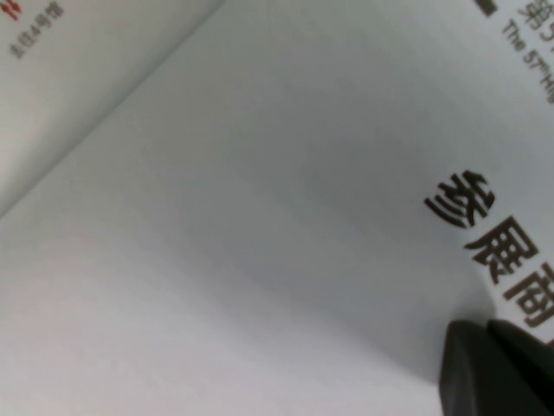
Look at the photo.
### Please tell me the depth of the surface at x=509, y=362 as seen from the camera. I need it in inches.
The depth is 3.8 in.

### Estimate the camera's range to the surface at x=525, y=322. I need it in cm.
12.3 cm.

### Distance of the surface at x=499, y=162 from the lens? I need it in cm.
The depth is 12.0 cm.

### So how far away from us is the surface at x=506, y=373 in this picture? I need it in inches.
I'd say 3.6 in.

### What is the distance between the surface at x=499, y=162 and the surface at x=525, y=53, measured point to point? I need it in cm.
I'd say 2.5 cm.

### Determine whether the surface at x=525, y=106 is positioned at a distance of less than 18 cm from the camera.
Yes

